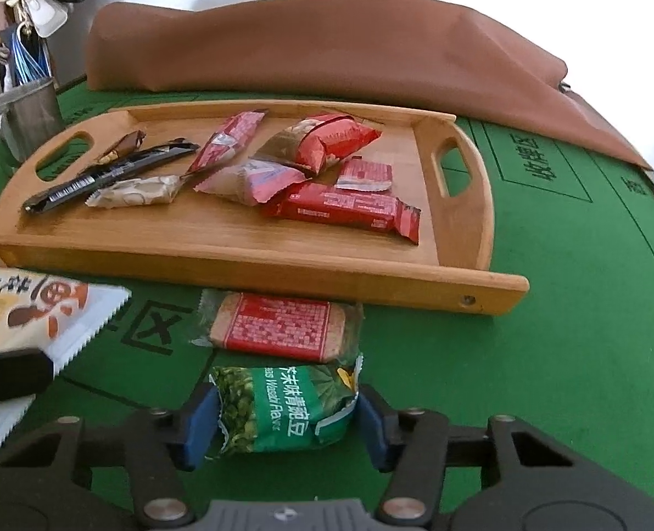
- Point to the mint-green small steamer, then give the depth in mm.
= Mint-green small steamer not visible
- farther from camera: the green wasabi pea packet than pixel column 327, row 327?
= No
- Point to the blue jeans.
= No blue jeans in this image
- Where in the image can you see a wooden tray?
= column 237, row 262
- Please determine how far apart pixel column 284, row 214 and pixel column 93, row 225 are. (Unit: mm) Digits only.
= 137
